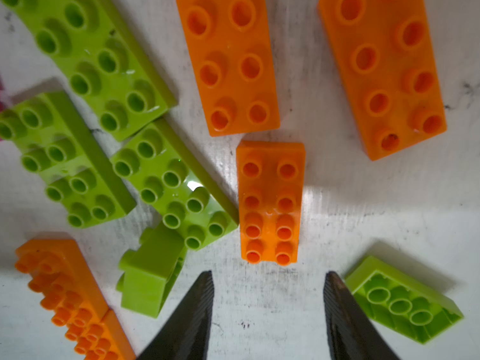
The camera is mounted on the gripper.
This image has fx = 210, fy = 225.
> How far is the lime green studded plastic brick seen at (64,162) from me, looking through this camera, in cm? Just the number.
10.1
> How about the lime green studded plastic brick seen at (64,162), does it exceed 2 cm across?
yes
